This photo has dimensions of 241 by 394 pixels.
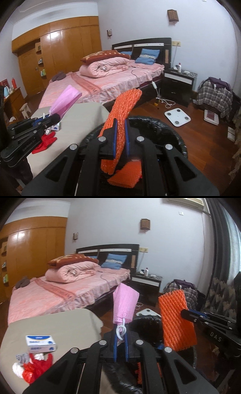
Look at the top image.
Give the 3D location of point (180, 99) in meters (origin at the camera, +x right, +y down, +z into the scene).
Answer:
(0.893, 0.001, 1.186)

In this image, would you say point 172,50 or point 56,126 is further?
point 172,50

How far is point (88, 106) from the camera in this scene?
50.3 cm

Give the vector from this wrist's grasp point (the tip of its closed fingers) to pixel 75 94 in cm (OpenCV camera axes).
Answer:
(-8.9, -4.5, 3.5)

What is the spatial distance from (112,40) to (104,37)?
533 millimetres

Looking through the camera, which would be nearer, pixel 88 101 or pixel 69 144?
pixel 69 144

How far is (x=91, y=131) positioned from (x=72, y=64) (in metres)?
3.26

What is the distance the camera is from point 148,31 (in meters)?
1.47

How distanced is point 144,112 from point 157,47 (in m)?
1.24

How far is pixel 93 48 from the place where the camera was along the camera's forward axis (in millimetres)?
3028

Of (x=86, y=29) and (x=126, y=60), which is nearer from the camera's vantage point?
(x=126, y=60)

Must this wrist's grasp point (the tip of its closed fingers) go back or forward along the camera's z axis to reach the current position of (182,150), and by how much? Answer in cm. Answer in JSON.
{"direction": "forward", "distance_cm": 6.7}

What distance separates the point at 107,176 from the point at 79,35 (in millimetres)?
3703

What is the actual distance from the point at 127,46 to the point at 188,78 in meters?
1.69

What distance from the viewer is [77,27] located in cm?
229.2

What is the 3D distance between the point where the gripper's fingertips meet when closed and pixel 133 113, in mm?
1087

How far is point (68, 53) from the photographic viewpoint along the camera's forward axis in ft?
8.38

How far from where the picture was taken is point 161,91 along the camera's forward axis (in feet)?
4.64

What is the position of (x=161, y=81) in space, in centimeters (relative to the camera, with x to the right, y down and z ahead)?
(66.9, -29.7, 141.7)

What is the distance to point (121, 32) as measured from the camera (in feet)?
6.74

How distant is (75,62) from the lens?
2838mm

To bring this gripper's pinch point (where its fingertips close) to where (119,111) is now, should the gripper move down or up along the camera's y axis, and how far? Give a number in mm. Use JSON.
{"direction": "up", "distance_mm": 20}

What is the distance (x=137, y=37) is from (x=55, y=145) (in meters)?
2.28

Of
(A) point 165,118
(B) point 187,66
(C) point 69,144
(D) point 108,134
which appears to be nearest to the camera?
(D) point 108,134

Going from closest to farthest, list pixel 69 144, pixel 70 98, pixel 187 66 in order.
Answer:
pixel 70 98
pixel 69 144
pixel 187 66

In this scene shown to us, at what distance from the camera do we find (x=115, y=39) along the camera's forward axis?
93.21 inches

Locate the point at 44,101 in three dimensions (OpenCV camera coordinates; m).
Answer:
(-0.837, 0.026, 0.761)
